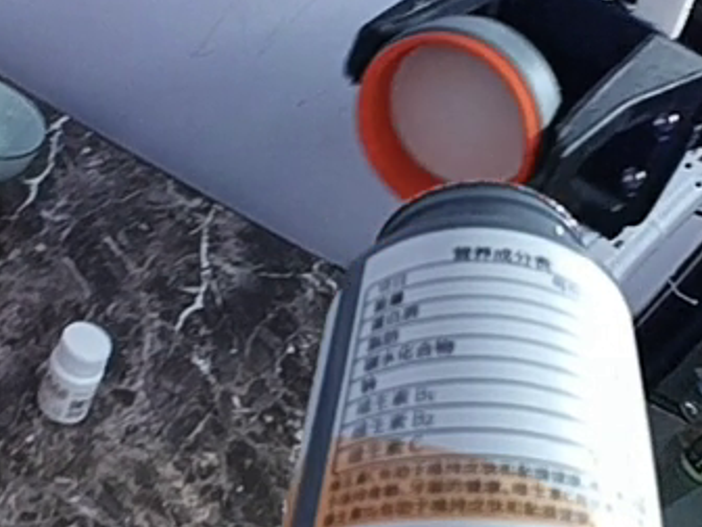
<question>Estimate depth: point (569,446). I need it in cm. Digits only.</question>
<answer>7.6</answer>
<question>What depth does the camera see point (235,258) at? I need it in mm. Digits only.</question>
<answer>646</answer>
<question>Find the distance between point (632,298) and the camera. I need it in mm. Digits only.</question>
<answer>823</answer>
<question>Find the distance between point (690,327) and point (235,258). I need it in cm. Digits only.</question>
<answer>56.7</answer>
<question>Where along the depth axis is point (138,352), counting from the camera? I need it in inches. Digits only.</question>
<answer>19.2</answer>
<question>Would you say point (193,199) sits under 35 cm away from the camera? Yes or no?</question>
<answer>no</answer>
